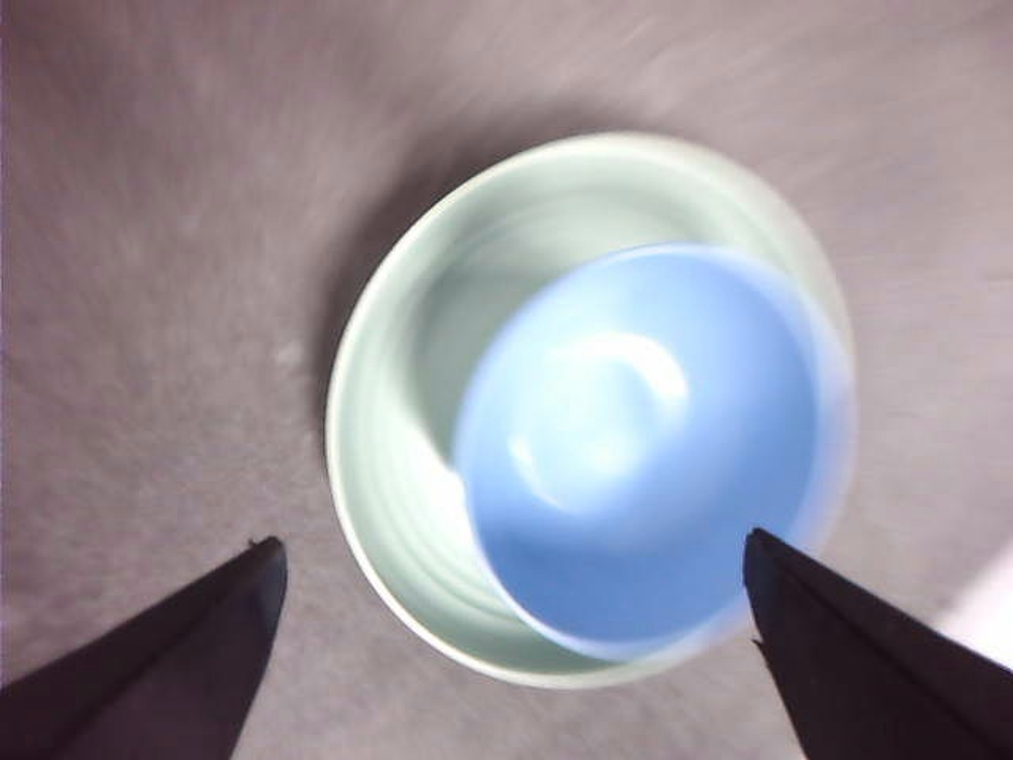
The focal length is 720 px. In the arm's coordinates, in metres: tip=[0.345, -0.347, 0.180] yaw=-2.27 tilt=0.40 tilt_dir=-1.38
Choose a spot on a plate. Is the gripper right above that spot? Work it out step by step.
Plate: pixel (402, 371)
Going straight down, the gripper lands at: (419, 440)
Gap right in the picture ≈ -0.006 m
Gap up in the picture ≈ 0.026 m
Picture right, in the arm's axes = (cos(yaw), sin(yaw)) = (cos(-2.27), sin(-2.27)) = (-0.644, -0.765)
Picture up, in the arm's axes = (-sin(yaw), cos(yaw)) = (0.765, -0.644)
Move = gap right * picture right + gap up * picture up = -0.006 * (-0.644, -0.765) + 0.026 * (0.765, -0.644) = (0.024, -0.012) m
Target = tip + move = (0.345, -0.347) + (0.024, -0.012) = (0.369, -0.359) m
Distance to move = sqrt(0.024^2 + (-0.012)^2) = 0.027 m
Lined up (within 0.02 m)? 0.027 >= 0.02, so no
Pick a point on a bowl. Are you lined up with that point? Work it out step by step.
Bowl: pixel (635, 442)
Going straight down, the gripper lands at: (419, 440)
Gap right in the picture ≈ 0.088 m
Gap up in the picture ≈ -0.005 m
Picture right, in the arm's axes = (cos(yaw), sin(yaw)) = (cos(-2.27), sin(-2.27)) = (-0.644, -0.765)
Picture up, in the arm's axes = (-sin(yaw), cos(yaw)) = (0.765, -0.644)
Move = gap right * picture right + gap up * picture up = 0.088 * (-0.644, -0.765) + (-0.005) * (0.765, -0.644) = (-0.060, -0.064) m
Target = tip + move = (0.345, -0.347) + (-0.060, -0.064) = (0.285, -0.411) m
Distance to move = sqrt((-0.060)^2 + (-0.064)^2) = 0.088 m
Lined up (within 0.02 m)? 0.088 >= 0.02, so no
